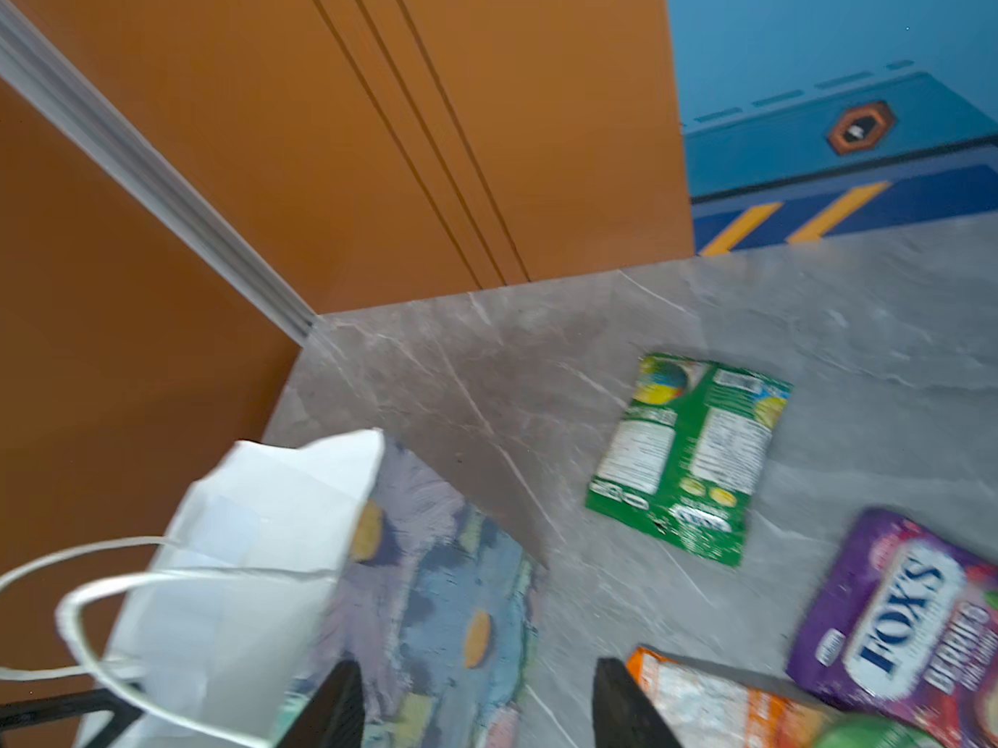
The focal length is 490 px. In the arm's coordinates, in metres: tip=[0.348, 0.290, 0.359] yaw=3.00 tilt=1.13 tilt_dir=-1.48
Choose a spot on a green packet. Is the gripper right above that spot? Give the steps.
Green packet: at (678, 471)
Spot straight below the gripper: (685, 746)
Gap right in the picture ≈ 0.042 m
Gap up in the picture ≈ 0.182 m
Picture right, in the arm's axes = (cos(yaw), sin(yaw)) = (cos(3.00), sin(3.00)) = (-0.990, 0.141)
Picture up, in the arm's axes = (-sin(yaw), cos(yaw)) = (-0.141, -0.990)
Move = gap right × picture right + gap up × picture up = 0.042 × (-0.990, 0.141) + 0.182 × (-0.141, -0.990) = (-0.067, -0.174) m
Goal = tip + move = (0.348, 0.290) + (-0.067, -0.174) = (0.281, 0.116) m
Length of the move = √((-0.067)² + (-0.174)²) = 0.186 m
Lined up (within 0.02 m)? 0.186 ≥ 0.02, so no
